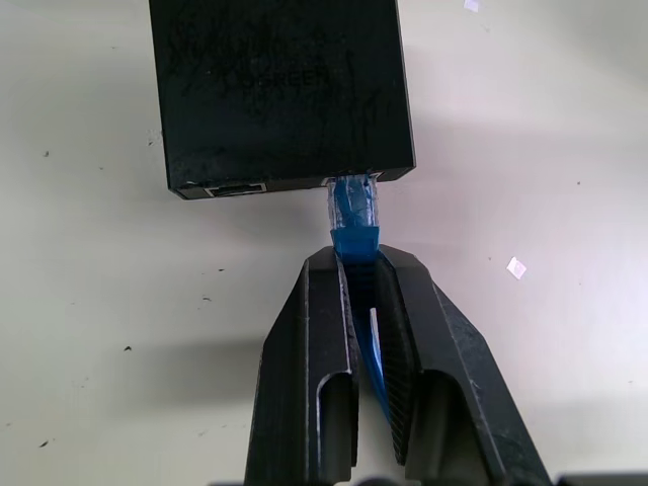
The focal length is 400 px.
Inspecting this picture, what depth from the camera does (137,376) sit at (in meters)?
0.092

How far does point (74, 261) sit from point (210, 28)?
0.062 m

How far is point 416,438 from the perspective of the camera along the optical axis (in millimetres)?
66

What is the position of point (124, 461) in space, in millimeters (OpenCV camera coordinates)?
(-43, 48, 87)

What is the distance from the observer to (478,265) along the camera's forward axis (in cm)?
11.2

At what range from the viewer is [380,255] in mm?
89

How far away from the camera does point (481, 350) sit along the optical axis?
6.5 cm

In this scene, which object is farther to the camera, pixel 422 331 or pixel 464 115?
pixel 464 115

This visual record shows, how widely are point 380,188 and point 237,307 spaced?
0.049 m

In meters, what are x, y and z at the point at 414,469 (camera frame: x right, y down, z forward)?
(0.016, 0.039, 0.068)

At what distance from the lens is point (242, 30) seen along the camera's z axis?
0.084 m

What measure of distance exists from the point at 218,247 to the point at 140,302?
0.022 meters

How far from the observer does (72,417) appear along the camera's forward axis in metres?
0.088

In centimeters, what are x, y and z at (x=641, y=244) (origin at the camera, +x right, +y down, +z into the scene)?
(10.5, 0.1, 12.8)

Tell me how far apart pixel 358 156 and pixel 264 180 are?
0.021 meters

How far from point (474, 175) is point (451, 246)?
0.023 m

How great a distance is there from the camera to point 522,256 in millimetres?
117

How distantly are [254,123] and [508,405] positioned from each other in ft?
0.226

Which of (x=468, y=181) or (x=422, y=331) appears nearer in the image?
(x=422, y=331)

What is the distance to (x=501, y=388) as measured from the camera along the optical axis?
60 millimetres
